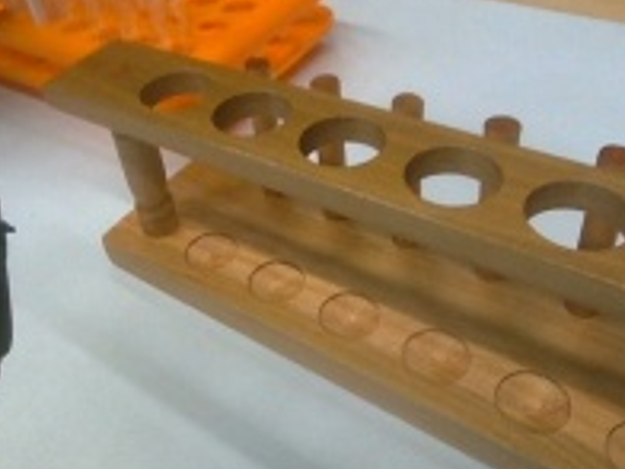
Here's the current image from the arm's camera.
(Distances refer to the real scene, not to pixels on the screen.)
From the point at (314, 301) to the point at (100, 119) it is 9.1 centimetres.
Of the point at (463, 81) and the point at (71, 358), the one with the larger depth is the point at (463, 81).
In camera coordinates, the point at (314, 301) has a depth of 23.4 centimetres.
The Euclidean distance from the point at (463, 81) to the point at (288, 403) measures 19.5 centimetres.
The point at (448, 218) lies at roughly 15.5 centimetres from the camera.
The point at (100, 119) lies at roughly 20.9 centimetres from the camera.
